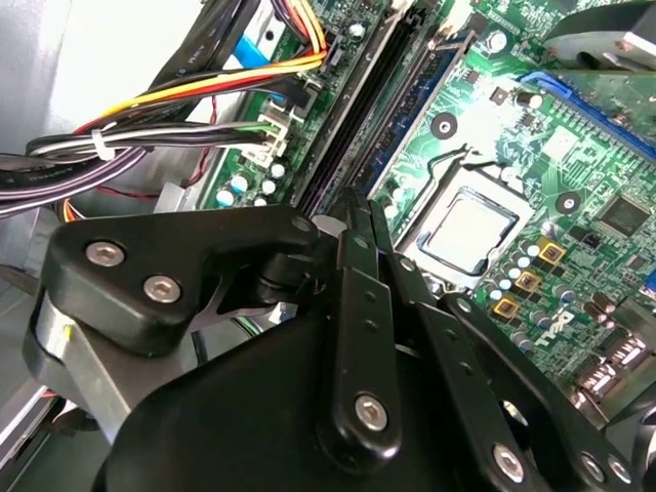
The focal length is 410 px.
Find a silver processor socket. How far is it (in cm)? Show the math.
Location: (473, 217)
Opposite edges: (427, 271), (497, 180)
Size in the image = sqrt((497 - 427)**2 + (271 - 180)**2) = 115 px
Physical size ~ 5.5 cm
Distance from the camera = focal length * physical size / size in the image = 410 * 5.5 / 115 = 19.6 cm
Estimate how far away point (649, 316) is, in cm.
21.1
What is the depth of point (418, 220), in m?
0.20
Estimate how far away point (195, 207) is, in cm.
20.6
